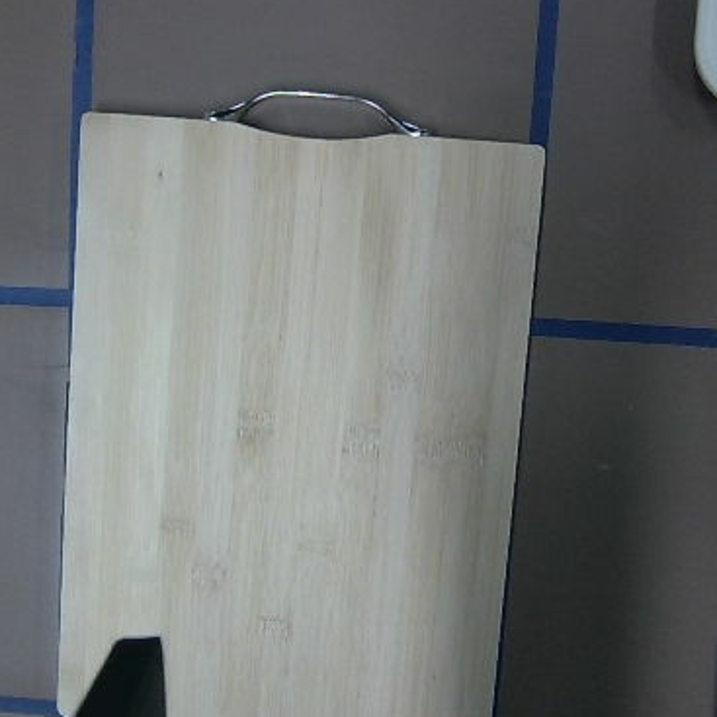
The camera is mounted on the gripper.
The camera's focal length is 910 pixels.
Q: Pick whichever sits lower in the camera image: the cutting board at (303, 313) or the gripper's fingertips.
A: The gripper's fingertips
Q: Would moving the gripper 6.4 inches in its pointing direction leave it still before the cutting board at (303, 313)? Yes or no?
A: Yes
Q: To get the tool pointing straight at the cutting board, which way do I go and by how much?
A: Left by 1.8 inches / up by 1.3 inches
